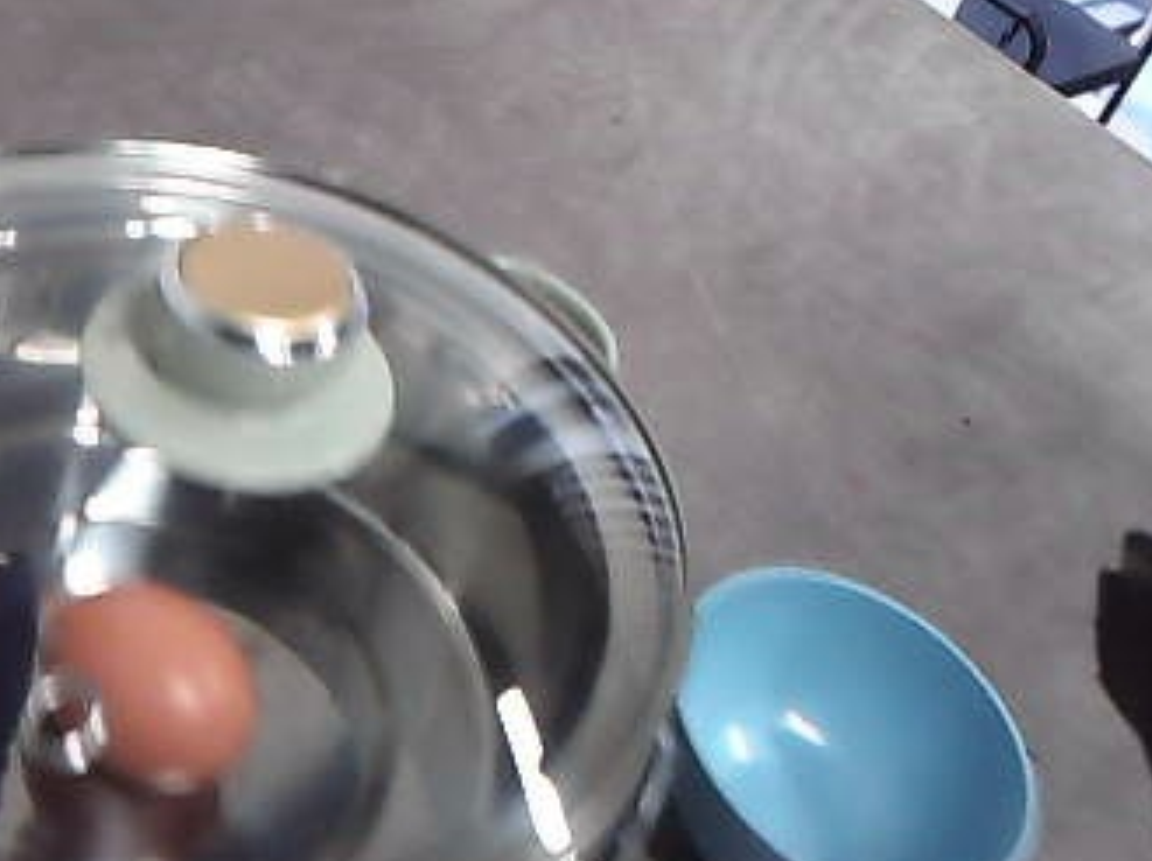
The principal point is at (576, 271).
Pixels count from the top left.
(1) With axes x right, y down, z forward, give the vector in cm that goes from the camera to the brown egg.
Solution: -10.4, 9.5, 39.5
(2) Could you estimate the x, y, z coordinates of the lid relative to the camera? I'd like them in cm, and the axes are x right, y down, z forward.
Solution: -8.2, 2.2, 34.2
